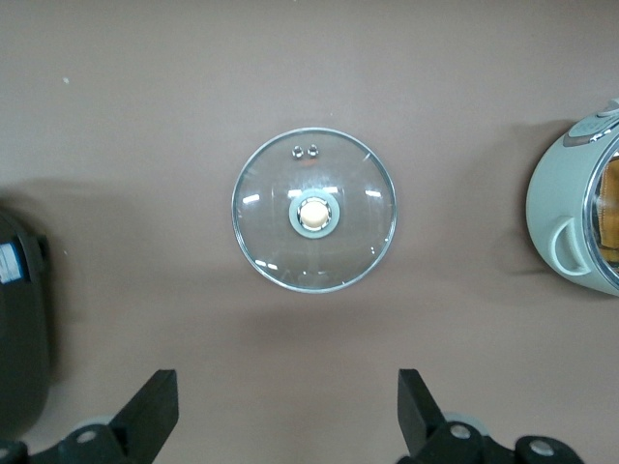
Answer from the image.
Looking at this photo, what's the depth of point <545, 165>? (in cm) 50.8 cm
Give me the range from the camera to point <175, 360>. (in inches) 22.5 in
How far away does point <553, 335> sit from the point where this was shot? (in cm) 58.1 cm
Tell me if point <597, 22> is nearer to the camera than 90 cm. yes
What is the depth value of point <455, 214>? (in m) 0.554 m
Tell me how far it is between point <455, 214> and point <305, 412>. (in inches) 15.1 in
